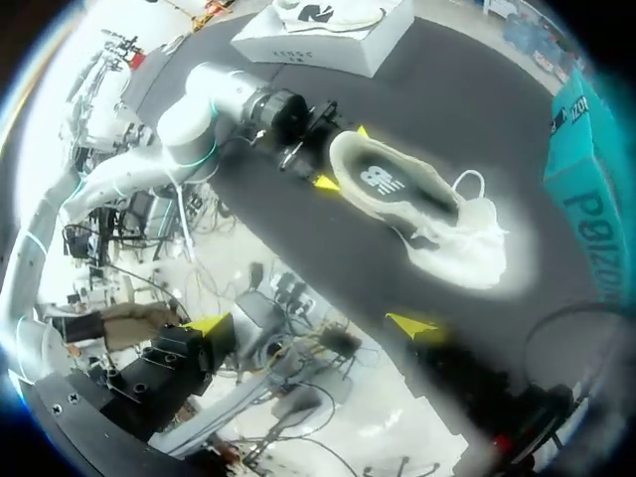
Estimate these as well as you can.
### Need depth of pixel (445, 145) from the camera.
25.8 cm.

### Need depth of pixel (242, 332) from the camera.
95.2 cm.

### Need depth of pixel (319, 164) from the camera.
34.0 cm.

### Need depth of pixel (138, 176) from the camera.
30.0 cm.

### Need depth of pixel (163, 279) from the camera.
178.8 cm.

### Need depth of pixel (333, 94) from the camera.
32.9 cm.

